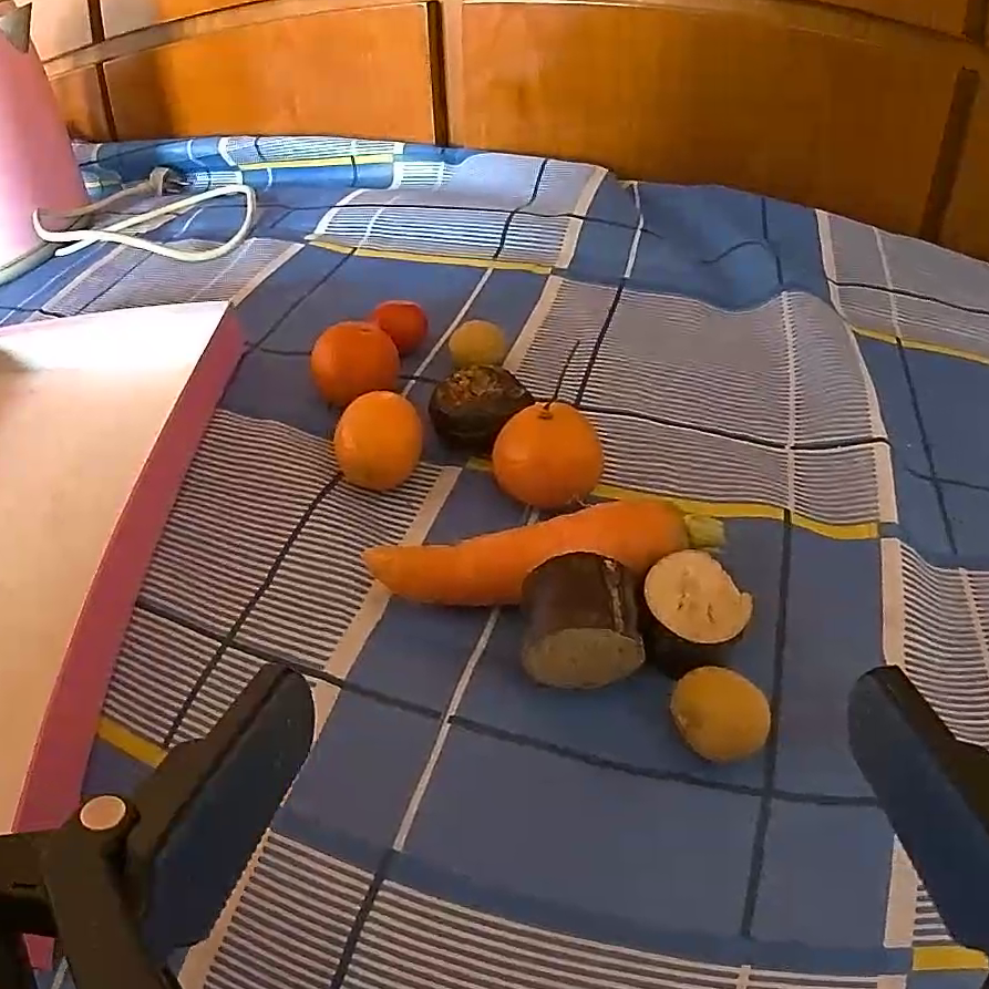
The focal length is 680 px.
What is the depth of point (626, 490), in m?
0.26
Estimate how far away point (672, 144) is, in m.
0.46
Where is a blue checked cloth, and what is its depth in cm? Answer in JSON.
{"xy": [504, 909], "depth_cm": 14.5}
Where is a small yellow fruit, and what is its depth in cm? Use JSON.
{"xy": [719, 710], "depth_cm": 17.2}
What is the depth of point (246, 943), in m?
0.13
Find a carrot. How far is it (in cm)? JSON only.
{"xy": [485, 569], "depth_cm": 20.8}
